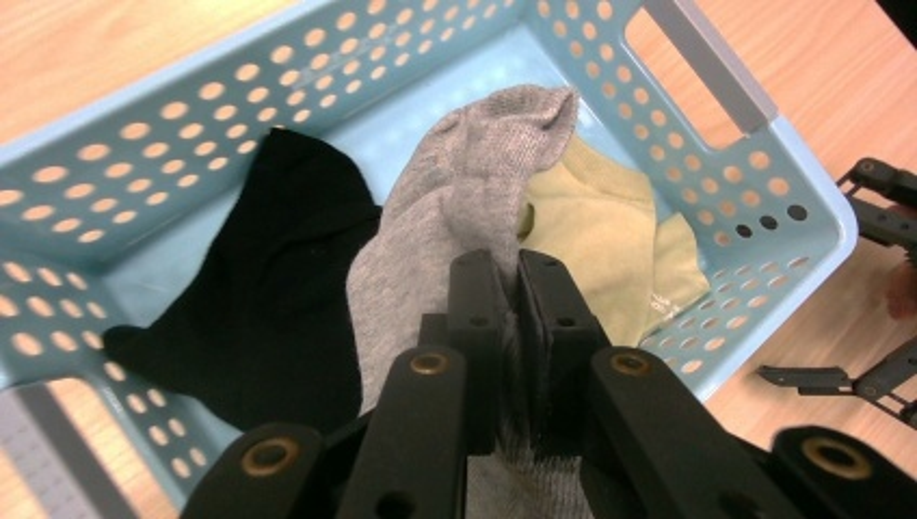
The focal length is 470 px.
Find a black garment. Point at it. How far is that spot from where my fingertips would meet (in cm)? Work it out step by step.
Where the fingertips would meet: at (498, 290), depth ≈ 11.4 cm
Black garment: at (249, 349), depth ≈ 20.7 cm
Ahead = object depth - fingertip depth = 20.7 - 11.4 = 9.3 cm
Right of the fingertips ≈ -10.2 cm
Down from the fingertips ≈ 3.2 cm
Straight-line distance = √(ahead² + right² + down²) = √(9.3² + (-10.2)² + 3.2²) = 14.2 cm
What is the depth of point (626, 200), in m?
0.27
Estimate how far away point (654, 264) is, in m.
0.24
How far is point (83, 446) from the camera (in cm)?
14.1
